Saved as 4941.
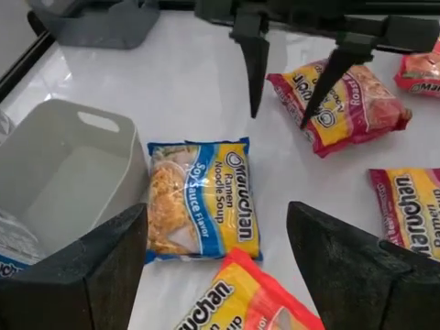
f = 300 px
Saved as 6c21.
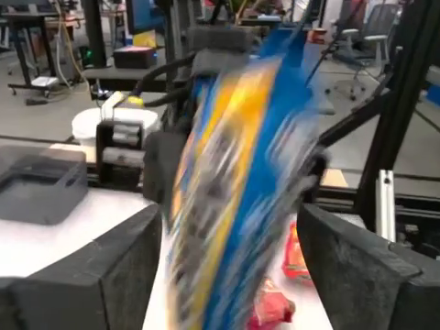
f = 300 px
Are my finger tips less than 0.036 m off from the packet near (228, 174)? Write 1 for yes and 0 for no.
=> 1
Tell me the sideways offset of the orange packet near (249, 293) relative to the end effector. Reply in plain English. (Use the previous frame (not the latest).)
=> 0.037 m to the right.
